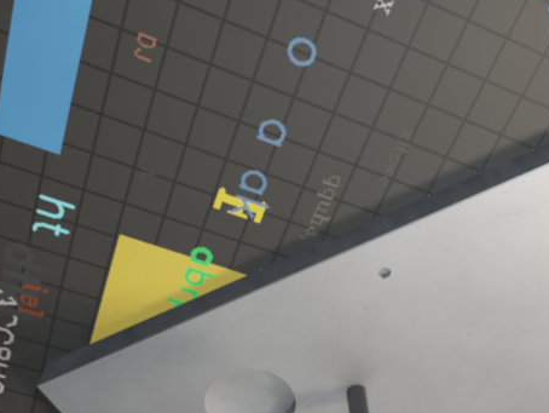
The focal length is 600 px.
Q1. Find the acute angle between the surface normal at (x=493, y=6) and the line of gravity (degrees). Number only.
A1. 0

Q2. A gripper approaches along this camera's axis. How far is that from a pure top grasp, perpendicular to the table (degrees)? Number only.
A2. 23

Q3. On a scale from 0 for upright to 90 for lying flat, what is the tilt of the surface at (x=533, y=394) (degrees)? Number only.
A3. 90

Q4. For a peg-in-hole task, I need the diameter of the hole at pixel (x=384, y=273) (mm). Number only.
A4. 4

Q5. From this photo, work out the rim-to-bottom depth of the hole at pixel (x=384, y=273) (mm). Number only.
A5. 3

